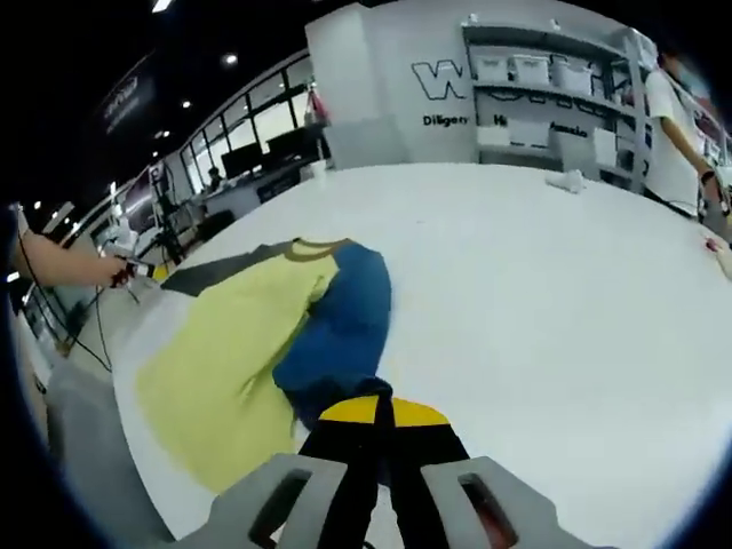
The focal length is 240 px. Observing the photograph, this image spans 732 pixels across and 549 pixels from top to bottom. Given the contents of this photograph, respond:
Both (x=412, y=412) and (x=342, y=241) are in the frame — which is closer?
(x=412, y=412)

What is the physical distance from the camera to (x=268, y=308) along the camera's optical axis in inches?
12.38

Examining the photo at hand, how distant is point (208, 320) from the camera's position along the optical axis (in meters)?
0.315

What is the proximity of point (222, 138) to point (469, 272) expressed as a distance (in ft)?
18.574

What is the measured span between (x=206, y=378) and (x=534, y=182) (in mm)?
878

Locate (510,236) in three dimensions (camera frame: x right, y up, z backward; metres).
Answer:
(0.216, 0.083, -0.354)

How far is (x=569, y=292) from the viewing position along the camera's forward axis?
0.769 ft

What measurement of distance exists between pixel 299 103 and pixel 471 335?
159.14 inches

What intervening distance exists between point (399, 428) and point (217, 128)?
5.875m

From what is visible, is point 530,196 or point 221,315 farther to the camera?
point 530,196

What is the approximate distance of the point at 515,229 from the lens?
369 millimetres

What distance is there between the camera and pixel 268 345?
10.13 inches

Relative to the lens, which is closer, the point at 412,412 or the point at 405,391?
the point at 412,412

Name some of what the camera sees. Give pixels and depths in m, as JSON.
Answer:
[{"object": "white table", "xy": [550, 297], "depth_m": 0.236}, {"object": "garment", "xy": [256, 343], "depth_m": 0.263}]

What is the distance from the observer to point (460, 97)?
5.772 feet

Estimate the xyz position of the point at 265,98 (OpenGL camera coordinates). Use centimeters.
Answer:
(-192.5, 316.5, -282.5)

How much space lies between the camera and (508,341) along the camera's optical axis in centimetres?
20.8

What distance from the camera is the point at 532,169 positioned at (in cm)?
70.2
